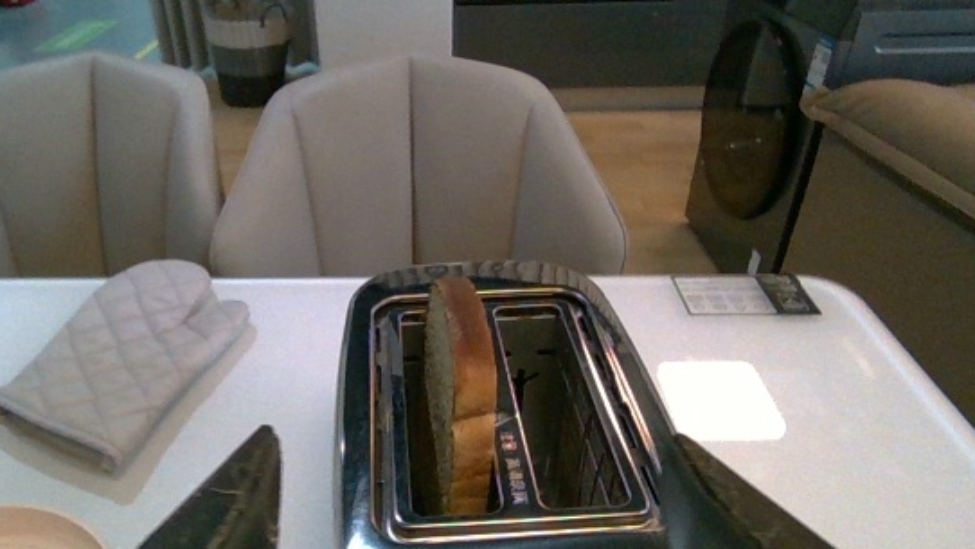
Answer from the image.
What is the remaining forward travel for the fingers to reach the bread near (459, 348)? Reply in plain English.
The forward offset of the bread near (459, 348) from the gripper's fingertips along the gripper's axis is 18.0 centimeters.
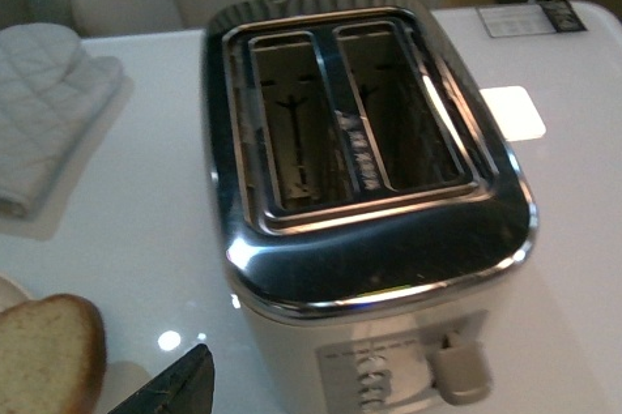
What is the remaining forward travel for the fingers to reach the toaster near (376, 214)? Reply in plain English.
The forward offset of the toaster near (376, 214) from the gripper's fingertips along the gripper's axis is 13.7 centimeters.
